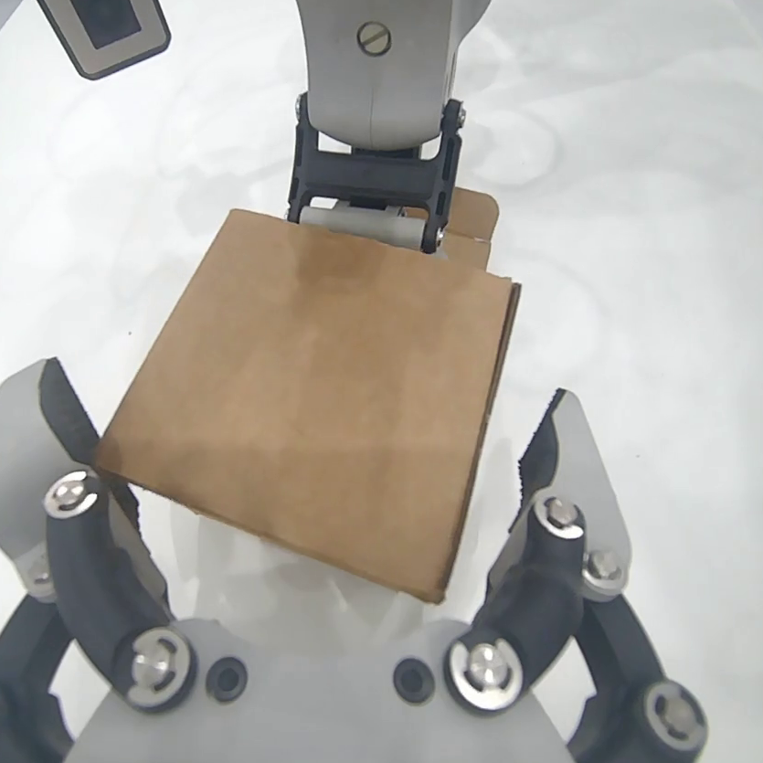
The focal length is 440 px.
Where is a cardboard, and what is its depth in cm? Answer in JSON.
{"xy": [310, 399], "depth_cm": 10.3}
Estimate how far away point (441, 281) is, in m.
0.116
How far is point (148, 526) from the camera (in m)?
0.169
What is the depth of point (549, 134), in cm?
24.8
